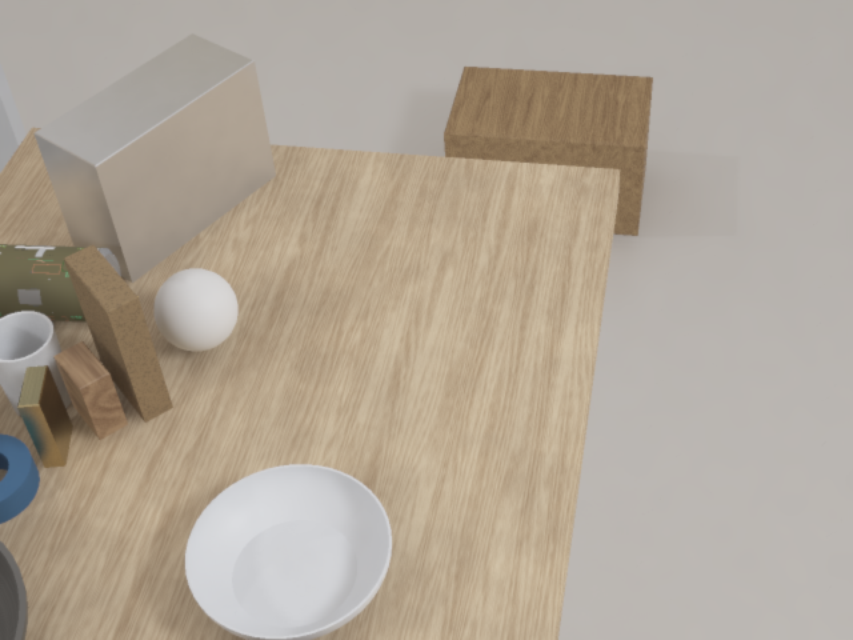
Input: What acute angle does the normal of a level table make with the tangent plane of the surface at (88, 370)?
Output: 90 degrees.
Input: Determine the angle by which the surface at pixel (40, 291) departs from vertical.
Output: 32 degrees.
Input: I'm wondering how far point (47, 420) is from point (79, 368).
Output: 4.0 centimeters.
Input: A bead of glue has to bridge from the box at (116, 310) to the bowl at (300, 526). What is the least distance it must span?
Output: 10.4 centimeters.
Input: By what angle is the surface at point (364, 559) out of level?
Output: 33 degrees.
